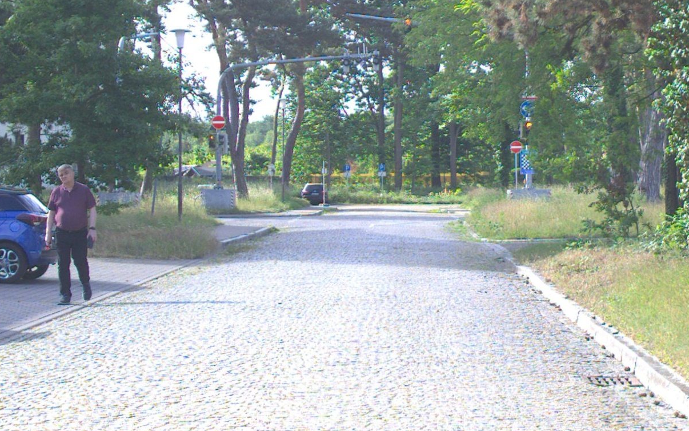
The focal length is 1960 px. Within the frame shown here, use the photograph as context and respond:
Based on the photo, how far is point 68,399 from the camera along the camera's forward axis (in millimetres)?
14223

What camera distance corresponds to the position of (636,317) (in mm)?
19983

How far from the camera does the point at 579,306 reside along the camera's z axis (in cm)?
2424

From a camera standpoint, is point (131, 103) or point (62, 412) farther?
point (131, 103)

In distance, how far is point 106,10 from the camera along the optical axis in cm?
4228

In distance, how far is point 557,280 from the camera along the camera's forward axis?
28860mm

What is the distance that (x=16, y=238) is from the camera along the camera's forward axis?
29861 millimetres

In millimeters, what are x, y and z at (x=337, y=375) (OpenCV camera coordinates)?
(-55, 1264, 15547)

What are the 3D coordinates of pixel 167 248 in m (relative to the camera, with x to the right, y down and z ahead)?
(-3.62, 0.66, 40.06)

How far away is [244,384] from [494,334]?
19.2 ft

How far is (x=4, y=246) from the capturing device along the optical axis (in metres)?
29.9

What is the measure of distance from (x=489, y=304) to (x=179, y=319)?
14.9 ft

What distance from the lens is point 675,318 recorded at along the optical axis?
61.5ft

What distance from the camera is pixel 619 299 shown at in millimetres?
22531

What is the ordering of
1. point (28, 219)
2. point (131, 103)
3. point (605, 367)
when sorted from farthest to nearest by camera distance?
point (131, 103) → point (28, 219) → point (605, 367)

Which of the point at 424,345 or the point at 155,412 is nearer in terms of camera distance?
the point at 155,412

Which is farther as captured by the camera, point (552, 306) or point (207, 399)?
point (552, 306)

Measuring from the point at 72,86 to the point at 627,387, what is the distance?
29366 mm

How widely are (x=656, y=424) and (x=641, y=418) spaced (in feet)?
1.08

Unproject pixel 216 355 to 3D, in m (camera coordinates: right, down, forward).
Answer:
(-1.13, 1.22, 17.34)

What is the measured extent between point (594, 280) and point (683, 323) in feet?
30.6

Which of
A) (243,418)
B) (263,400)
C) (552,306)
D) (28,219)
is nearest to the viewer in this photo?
(243,418)

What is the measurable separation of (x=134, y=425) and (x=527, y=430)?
8.16ft
